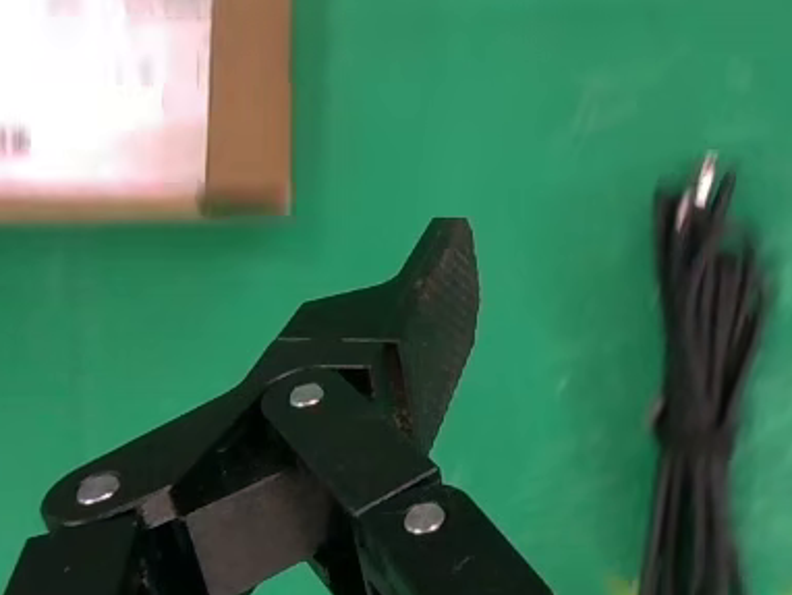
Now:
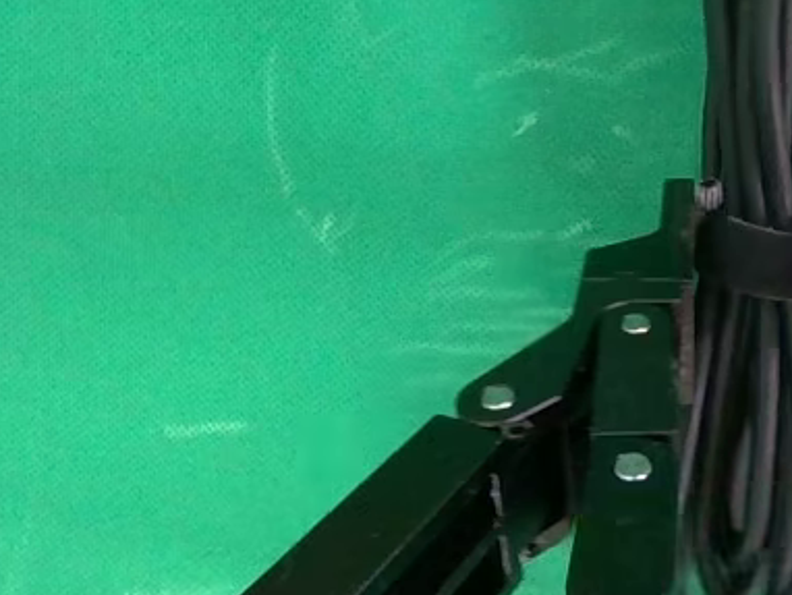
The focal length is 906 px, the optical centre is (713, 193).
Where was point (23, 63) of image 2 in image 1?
hidden
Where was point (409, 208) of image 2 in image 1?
[502, 424]
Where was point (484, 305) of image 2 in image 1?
[549, 472]
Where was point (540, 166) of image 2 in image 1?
[568, 389]
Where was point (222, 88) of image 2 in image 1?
hidden
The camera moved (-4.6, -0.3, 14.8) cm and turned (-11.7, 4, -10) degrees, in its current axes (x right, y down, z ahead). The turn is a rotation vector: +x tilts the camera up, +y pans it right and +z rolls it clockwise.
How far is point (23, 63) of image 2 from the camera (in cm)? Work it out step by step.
In image 1: hidden, so can't triangulate
Estimated depth ≈ 17.5 cm
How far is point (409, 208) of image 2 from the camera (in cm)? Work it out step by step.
In image 1: (502, 424)
Lens distortion: small
With the camera's turn undone = (502, 424) rotated by (11.7, -4, 10) degrees = (420, 193)
Parallax in y = 193 - 208 = -15 px
Pixels from centre = 193 - 193 = 0 px
Depth = (focal length × move down - pixels from centre × move ahead) / parallax = (906 × (-0.3) - 0 × 14.8) / (-15) = (-271.8 - 0) / (-15) = -271.8 / (-15) = 18.1 cm
